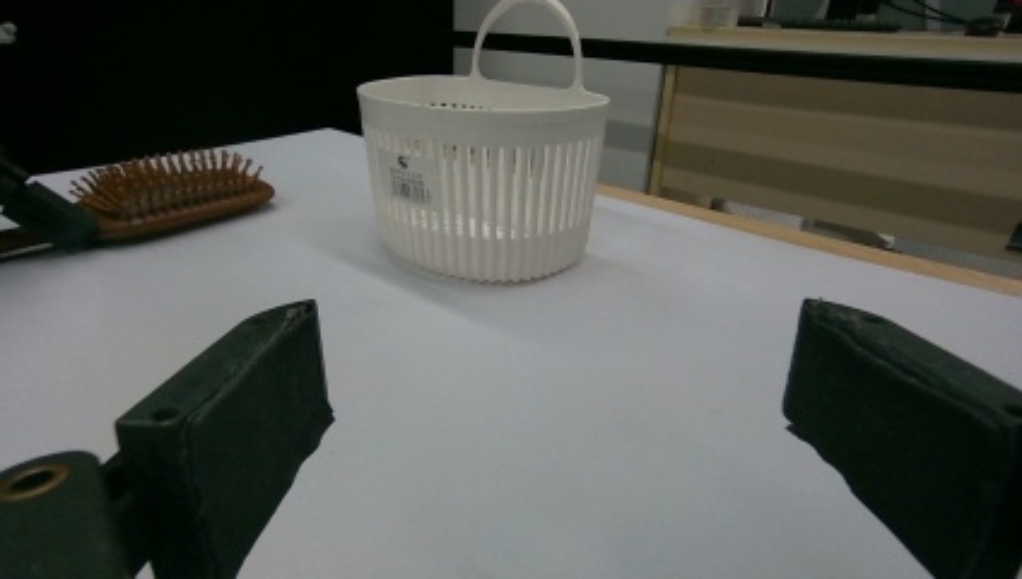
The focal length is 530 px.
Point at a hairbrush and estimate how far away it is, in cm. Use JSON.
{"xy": [148, 199], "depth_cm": 36.6}
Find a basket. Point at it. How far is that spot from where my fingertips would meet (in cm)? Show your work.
Where the fingertips would meet: pixel (551, 319), depth ≈ 11.2 cm
Basket: pixel (483, 145), depth ≈ 27.2 cm
Forward = object depth - fingertip depth = 27.2 - 11.2 = 16.0 cm
Right of the fingertips ≈ -2.3 cm
Down from the fingertips ≈ -8.1 cm
Distance = √(forward² + right² + down²) = √(16.0² + (-2.3)² + (-8.1)²) = 18.1 cm
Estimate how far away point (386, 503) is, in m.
0.17
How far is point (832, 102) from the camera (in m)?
1.19
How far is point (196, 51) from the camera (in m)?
1.27
